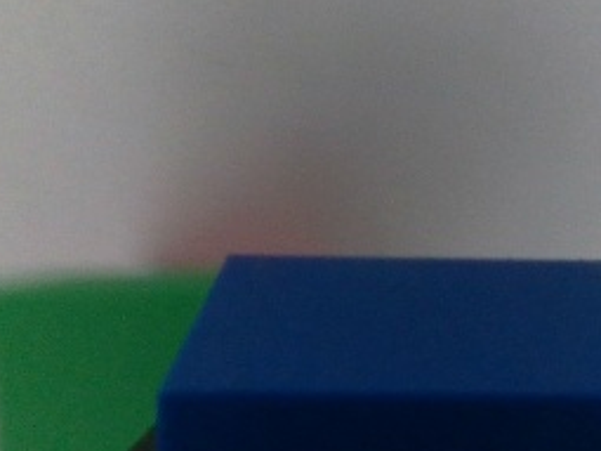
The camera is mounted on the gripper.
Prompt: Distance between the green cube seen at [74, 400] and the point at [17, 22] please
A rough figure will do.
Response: About 13 centimeters.

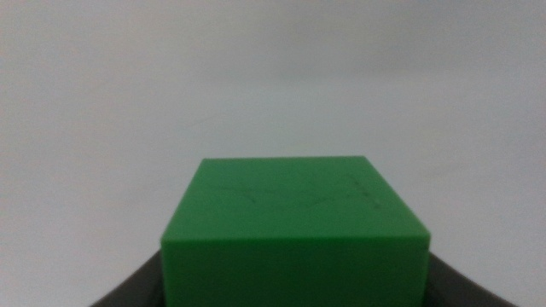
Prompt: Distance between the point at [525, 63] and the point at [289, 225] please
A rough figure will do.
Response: About 18 centimeters.

